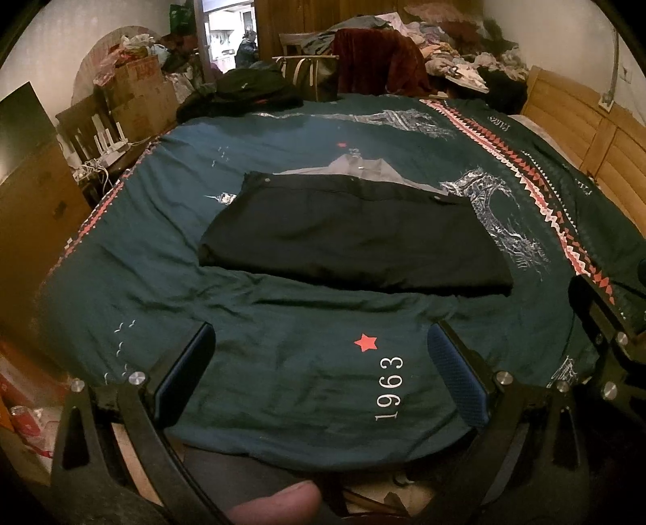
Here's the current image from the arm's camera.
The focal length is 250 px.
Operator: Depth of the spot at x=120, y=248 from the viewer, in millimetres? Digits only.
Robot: 379
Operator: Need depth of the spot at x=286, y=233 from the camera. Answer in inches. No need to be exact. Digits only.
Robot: 15
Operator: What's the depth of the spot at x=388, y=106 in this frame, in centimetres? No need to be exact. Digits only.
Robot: 94
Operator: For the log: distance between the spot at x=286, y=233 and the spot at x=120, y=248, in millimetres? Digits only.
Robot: 346
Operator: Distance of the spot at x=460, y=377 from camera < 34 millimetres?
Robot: No
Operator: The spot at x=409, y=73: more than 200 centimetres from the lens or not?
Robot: No
